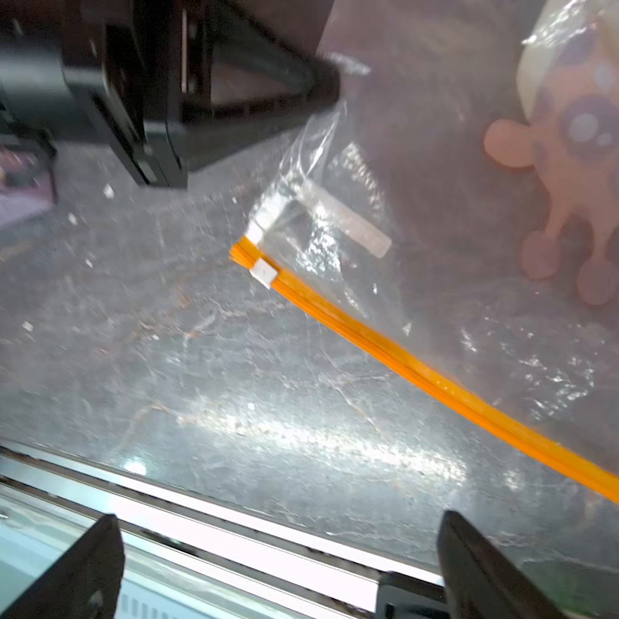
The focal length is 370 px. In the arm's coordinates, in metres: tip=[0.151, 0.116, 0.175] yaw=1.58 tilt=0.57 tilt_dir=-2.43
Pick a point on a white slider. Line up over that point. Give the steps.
White slider: pixel (265, 271)
Spot straight below the gripper: (373, 397)
Gap right in the picture ~ -0.076 m
Gap up in the picture ~ 0.080 m
Picture right, in the arm's axes = (cos(yaw), sin(yaw)) = (cos(1.58), sin(1.58)) = (-0.009, 1.000)
Picture up, in the arm's axes = (-sin(yaw), cos(yaw)) = (-1.000, -0.009)
Move = gap right * picture right + gap up * picture up = -0.076 * (-0.009, 1.000) + 0.080 * (-1.000, -0.009) = (-0.079, -0.077) m
Target = tip + move = (0.151, 0.116) + (-0.079, -0.077) = (0.072, 0.039) m
Distance to move = sqrt((-0.079)**2 + (-0.077)**2) = 0.110 m
Lined up before the move (within 0.02 m)? 0.110 >= 0.02, so no
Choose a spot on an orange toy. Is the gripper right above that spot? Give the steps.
Orange toy: pixel (602, 189)
Spot straight below the gripper: (373, 397)
Gap right in the picture ~ 0.118 m
Gap up in the picture ~ 0.117 m
Picture right, in the arm's axes = (cos(yaw), sin(yaw)) = (cos(1.58), sin(1.58)) = (-0.009, 1.000)
Picture up, in the arm's axes = (-sin(yaw), cos(yaw)) = (-1.000, -0.009)
Move = gap right * picture right + gap up * picture up = 0.118 * (-0.009, 1.000) + 0.117 * (-1.000, -0.009) = (-0.118, 0.117) m
Target = tip + move = (0.151, 0.116) + (-0.118, 0.117) = (0.033, 0.233) m
Distance to move = sqrt((-0.118)**2 + 0.117**2) = 0.166 m
Lined up (within 0.02 m)? 0.166 >= 0.02, so no
